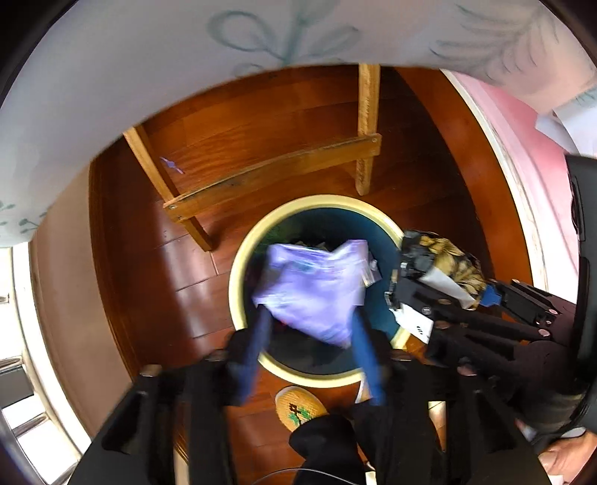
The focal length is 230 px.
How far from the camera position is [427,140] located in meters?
0.571

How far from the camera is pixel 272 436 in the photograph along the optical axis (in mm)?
461

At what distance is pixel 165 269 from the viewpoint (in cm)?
50.1

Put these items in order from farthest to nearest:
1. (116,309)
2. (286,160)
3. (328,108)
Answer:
1. (328,108)
2. (116,309)
3. (286,160)

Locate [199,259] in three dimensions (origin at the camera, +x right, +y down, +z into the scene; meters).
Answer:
(-0.236, 0.037, 0.508)

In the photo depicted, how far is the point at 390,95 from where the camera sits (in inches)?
23.27

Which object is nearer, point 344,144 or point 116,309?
point 344,144

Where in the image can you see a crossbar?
[276, 171]

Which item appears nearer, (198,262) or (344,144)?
(344,144)

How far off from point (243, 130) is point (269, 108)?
101mm

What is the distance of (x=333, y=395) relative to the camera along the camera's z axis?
18.88 inches

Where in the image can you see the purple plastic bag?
(316, 283)

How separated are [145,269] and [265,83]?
633mm

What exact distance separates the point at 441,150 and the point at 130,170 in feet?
3.105

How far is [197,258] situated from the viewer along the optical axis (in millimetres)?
507

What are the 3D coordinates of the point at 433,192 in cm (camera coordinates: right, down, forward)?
(37.3, -14.4, 54.6)

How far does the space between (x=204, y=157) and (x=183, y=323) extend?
0.426 m

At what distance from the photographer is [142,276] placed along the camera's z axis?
1.621ft

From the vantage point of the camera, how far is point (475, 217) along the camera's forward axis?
0.540 m
